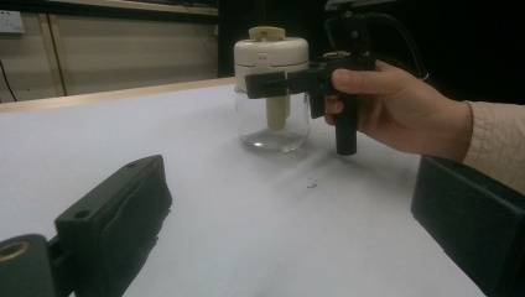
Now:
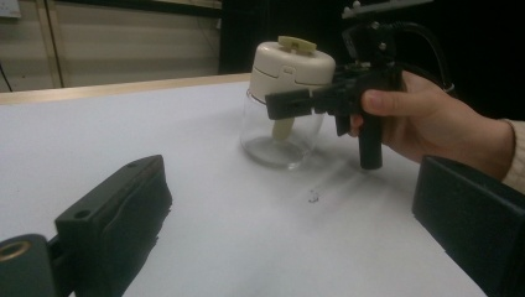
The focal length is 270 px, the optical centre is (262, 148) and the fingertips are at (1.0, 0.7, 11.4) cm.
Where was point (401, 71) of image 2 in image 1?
[376, 59]
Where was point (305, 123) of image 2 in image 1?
[297, 113]
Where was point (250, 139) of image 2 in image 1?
[249, 133]
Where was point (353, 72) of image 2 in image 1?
[329, 58]
